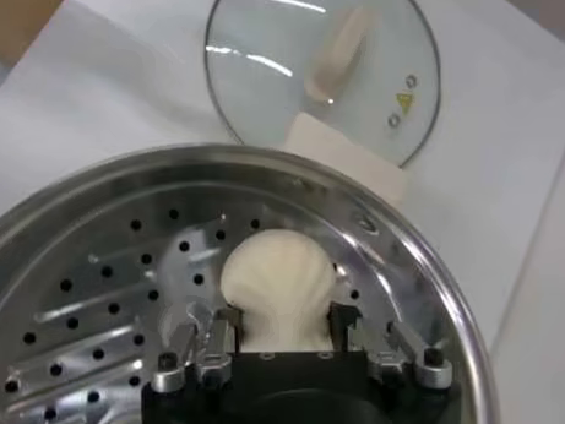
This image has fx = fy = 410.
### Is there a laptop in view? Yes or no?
No

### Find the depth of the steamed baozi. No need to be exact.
Around 23 centimetres

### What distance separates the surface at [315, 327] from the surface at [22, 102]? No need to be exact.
Around 36 centimetres

